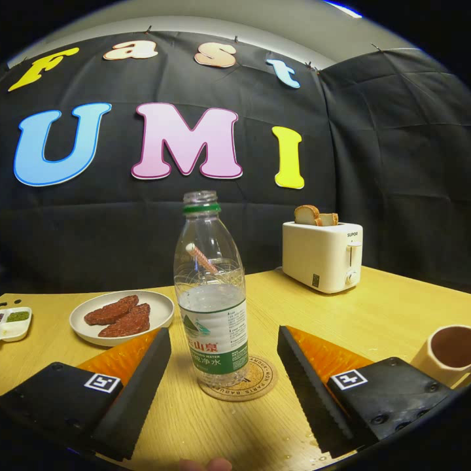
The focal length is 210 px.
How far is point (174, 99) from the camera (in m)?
0.531
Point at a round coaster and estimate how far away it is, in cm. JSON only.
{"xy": [257, 383], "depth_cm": 19.1}
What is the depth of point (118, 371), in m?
0.080
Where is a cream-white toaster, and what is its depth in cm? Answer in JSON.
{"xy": [321, 249], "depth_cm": 41.8}
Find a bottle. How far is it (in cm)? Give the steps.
Location: (208, 260)
Edges: (175, 291), (245, 286)
Size in pixels = √((245 - 175)² + (291 - 286)²) = 70 px
True size ≈ 5.8 cm
Distance from the camera = focal length × true size / size in pixels = 210 × 5.8 / 70 = 17.4 cm
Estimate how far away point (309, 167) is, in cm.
82.3
